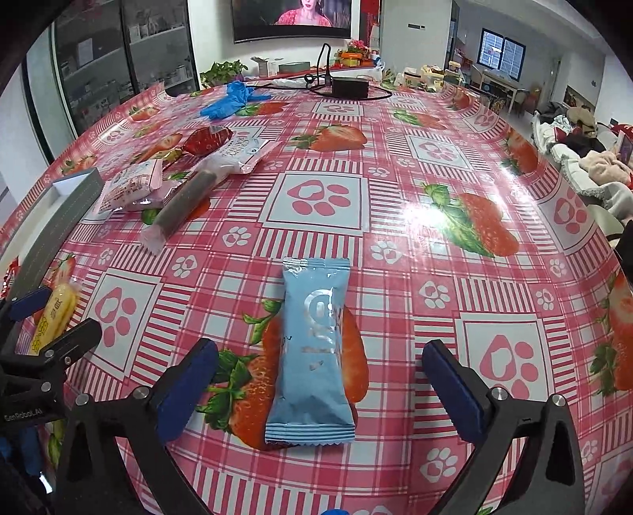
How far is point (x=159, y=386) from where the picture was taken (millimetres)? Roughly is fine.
64mm.
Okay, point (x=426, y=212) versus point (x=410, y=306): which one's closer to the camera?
Point (x=410, y=306).
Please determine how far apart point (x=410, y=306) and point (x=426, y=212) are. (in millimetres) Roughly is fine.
84mm.
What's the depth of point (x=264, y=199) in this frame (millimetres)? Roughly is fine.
177mm.
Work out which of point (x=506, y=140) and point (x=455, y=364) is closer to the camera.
Point (x=455, y=364).
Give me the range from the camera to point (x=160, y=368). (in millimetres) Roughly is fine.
102mm.
